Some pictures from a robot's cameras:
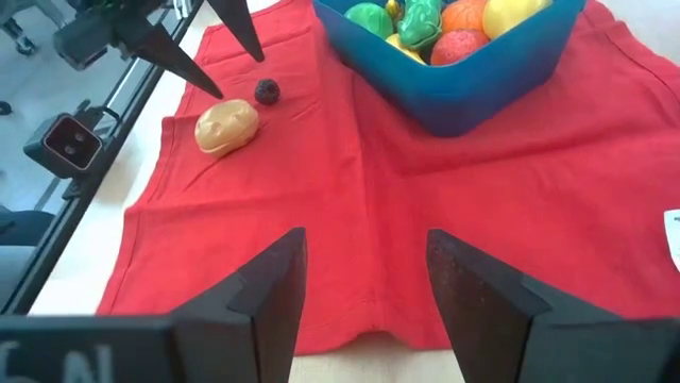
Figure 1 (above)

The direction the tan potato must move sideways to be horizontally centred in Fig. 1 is right.
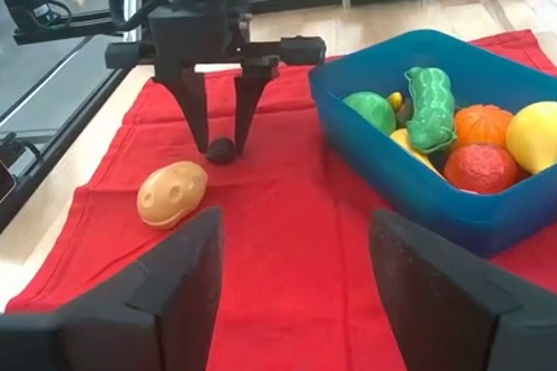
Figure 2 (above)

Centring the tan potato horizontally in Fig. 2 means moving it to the right.
